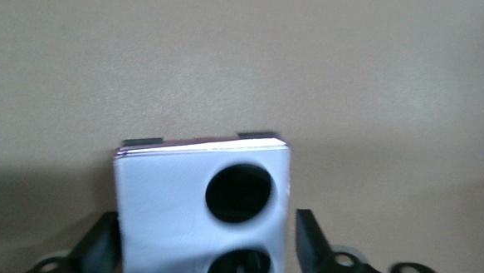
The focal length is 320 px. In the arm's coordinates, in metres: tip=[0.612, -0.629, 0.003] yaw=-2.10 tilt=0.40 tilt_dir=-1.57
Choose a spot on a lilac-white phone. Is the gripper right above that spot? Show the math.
Lilac-white phone: at (201, 215)
Spot straight below the gripper: (209, 218)
Offset right in the image ≈ -0.011 m
Offset up in the image ≈ 0.010 m
Image right, in the arm's axes = (cos(yaw), sin(yaw)) = (cos(-2.10), sin(-2.10)) = (-0.505, -0.863)
Image up, in the arm's axes = (-sin(yaw), cos(yaw)) = (0.863, -0.505)
Move = offset right * image right + offset up * image up = -0.011 * (-0.505, -0.863) + 0.010 * (0.863, -0.505) = (0.014, 0.004) m
Goal = tip + move = (0.612, -0.629) + (0.014, 0.004) = (0.626, -0.625) m
Distance to move = sqrt(0.014^2 + 0.004^2) = 0.015 m
Lined up (within 0.02 m)? 0.015 < 0.02, so yes
